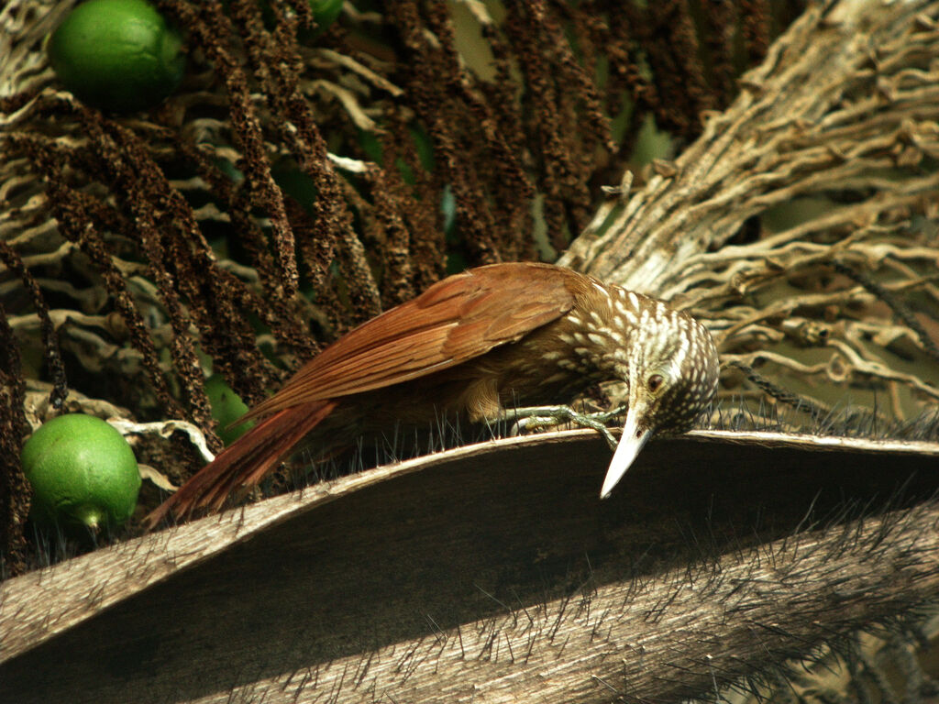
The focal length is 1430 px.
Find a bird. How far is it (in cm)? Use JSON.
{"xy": [478, 369], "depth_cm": 41.7}
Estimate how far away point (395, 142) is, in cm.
48.3
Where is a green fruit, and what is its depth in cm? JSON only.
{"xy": [81, 473], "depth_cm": 39.8}
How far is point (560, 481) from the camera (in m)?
0.384
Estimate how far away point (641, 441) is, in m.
0.383
